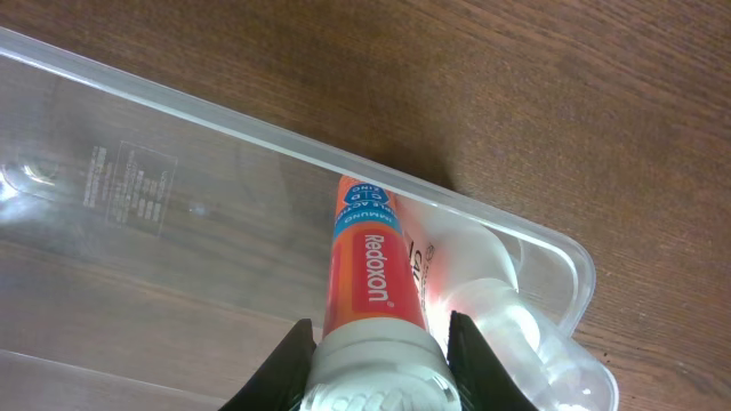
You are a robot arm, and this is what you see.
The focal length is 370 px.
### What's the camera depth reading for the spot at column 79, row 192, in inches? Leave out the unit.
8.0

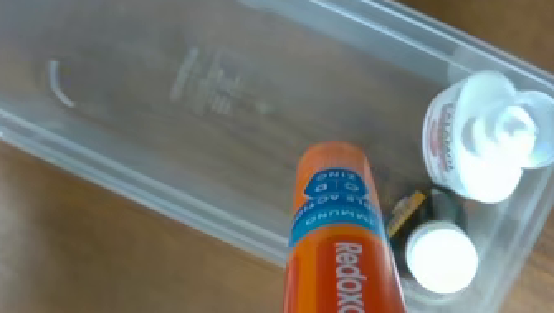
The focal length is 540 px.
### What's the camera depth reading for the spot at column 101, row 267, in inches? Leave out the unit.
14.9

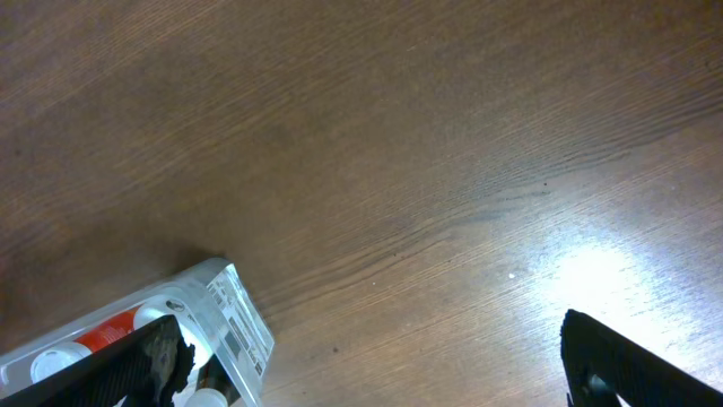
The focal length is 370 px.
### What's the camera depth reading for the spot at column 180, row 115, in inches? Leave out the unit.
12.9

